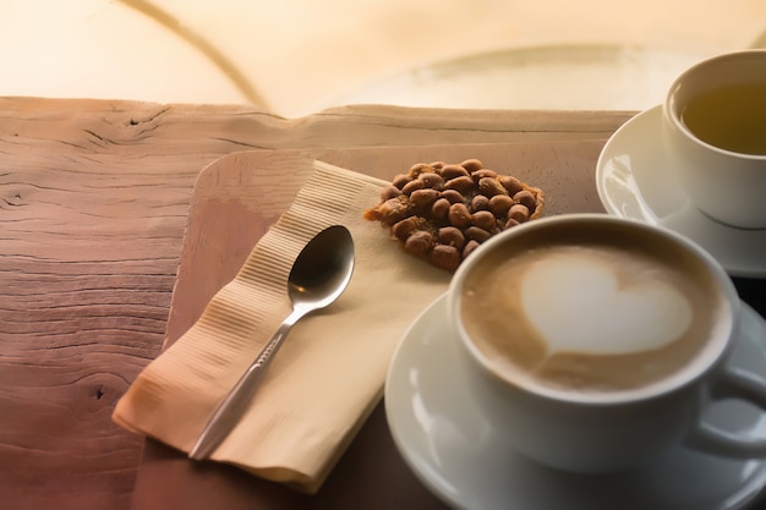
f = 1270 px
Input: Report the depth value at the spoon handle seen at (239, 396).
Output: 45.8 cm
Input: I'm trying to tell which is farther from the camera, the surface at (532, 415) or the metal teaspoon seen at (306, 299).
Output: the metal teaspoon seen at (306, 299)
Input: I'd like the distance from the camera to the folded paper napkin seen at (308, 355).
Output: 47.5 cm
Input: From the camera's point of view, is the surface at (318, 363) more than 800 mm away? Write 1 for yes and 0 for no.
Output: 0
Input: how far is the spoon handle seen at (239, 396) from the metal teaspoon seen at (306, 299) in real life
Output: 5.8 cm
